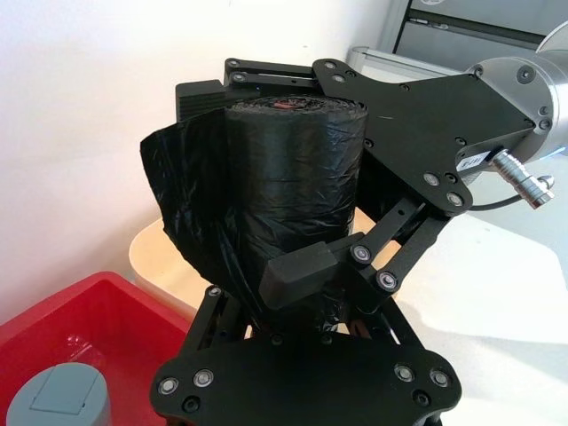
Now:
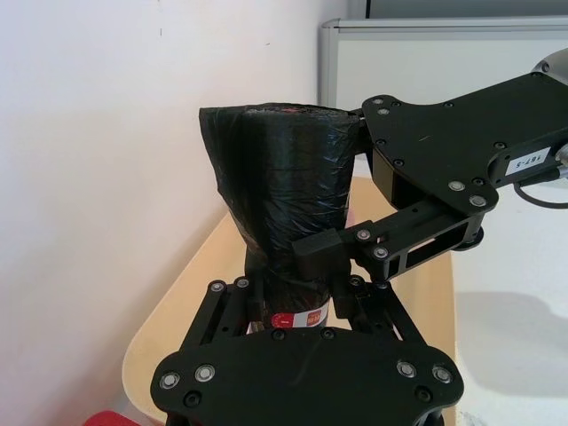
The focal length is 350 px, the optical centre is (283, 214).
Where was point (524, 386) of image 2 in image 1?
[442, 354]
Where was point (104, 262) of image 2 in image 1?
[132, 152]
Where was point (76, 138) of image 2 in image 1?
[144, 42]
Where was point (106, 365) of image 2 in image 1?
[106, 241]
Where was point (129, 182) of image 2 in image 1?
[168, 96]
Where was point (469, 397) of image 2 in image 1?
hidden
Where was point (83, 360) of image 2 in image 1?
[93, 226]
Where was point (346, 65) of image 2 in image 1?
hidden
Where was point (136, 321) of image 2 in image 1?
[138, 217]
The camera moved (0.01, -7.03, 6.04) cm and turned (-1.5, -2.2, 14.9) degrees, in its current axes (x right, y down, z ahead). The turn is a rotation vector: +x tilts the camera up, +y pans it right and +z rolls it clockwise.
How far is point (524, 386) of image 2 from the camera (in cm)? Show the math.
Same point in image 1: (442, 354)
Lens distortion: small
Corrected for the turn = (442, 354) rotated by (1.5, 2.2, -14.9) degrees = (487, 299)
Shift in y = 299 - 386 = -87 px
Pixels from centre = 299 - 214 = 85 px
Depth = (focal length * move down - pixels from centre * move ahead) / shift = (350 * (-7.03) - 85 * 6.04) / (-87) = (-2460.5 - 513.4) / (-87) = -2973.9 / (-87) = 34.2 cm
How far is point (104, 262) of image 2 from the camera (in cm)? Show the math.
Same point in image 1: (132, 152)
Lens distortion: small
Corrected for the turn = (132, 152) rotated by (1.5, 2.2, -14.9) degrees = (135, 182)
Shift in y = 182 - 262 = -80 px
Pixels from centre = 182 - 214 = -32 px
Depth = (focal length * move down - pixels from centre * move ahead) / shift = (350 * (-7.03) - (-32) * 6.04) / (-80) = (-2460.5 - (-193.28)) / (-80) = -2267.22 / (-80) = 28.3 cm
